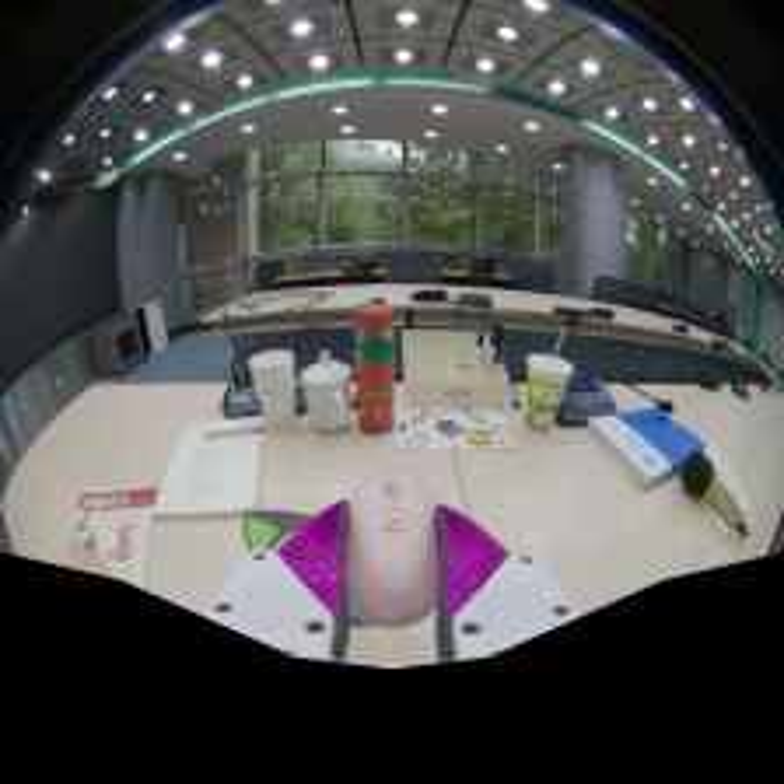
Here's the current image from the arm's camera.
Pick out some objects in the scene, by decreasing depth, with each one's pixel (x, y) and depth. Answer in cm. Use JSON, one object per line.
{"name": "beige box", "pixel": [439, 369], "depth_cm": 64.8}
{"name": "sticker sheet", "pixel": [456, 425], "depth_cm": 56.8}
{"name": "white paper cup", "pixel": [278, 407], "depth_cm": 51.6}
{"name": "white lidded mug", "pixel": [327, 383], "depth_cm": 49.0}
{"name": "white paper cup", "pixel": [547, 376], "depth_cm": 47.7}
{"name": "red thermos bottle", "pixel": [372, 323], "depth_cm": 46.1}
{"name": "white paper booklet", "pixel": [215, 467], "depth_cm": 43.0}

